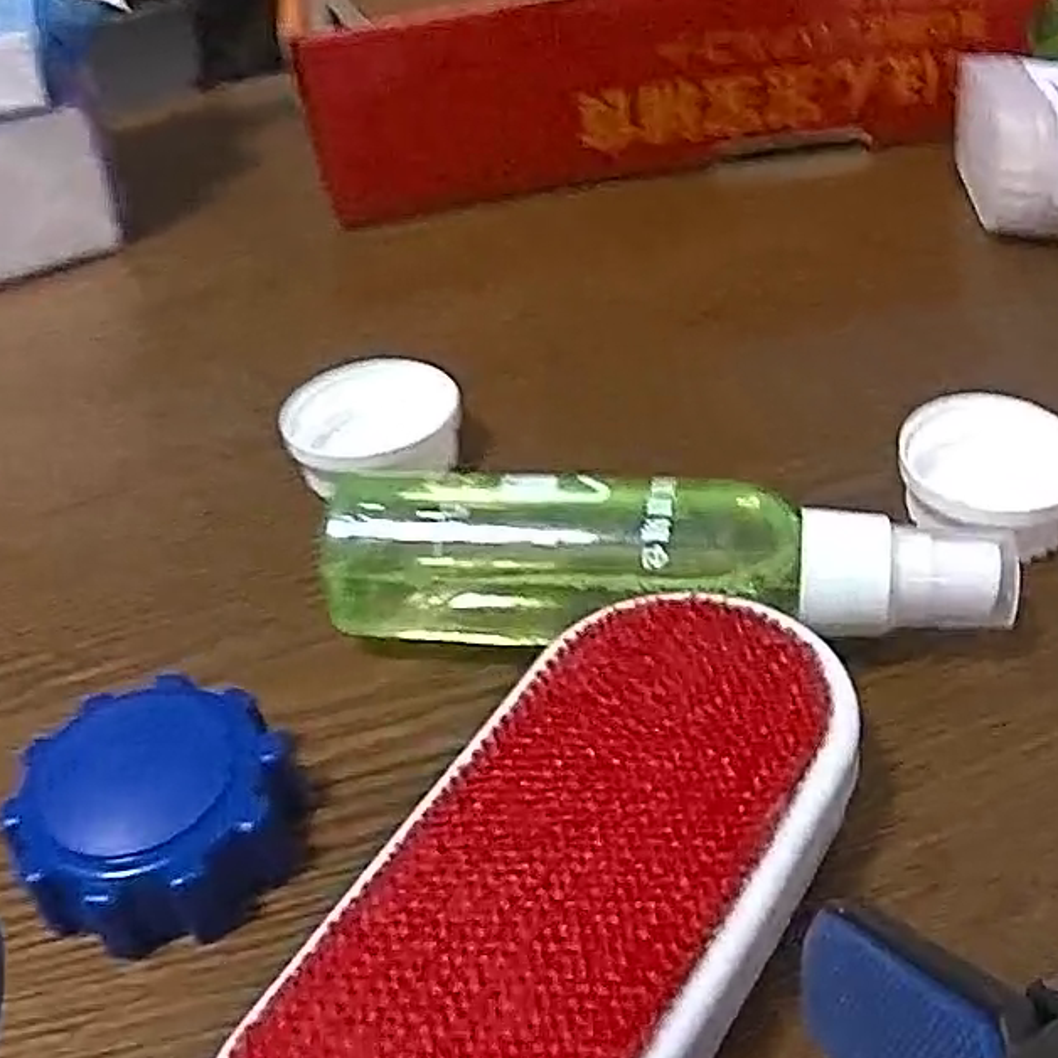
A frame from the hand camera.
Prompt: If we keep only the pixel columns to the right of the green spray bottle seen at (566, 560)'s center, is the blue ridged cap seen at (145, 812)'s center kept?
Response: No.

Prompt: Going sideways from the right border of the picture to the blue ridged cap seen at (145, 812), would the path cross the green spray bottle seen at (566, 560)'s horizontal position?
Response: Yes.

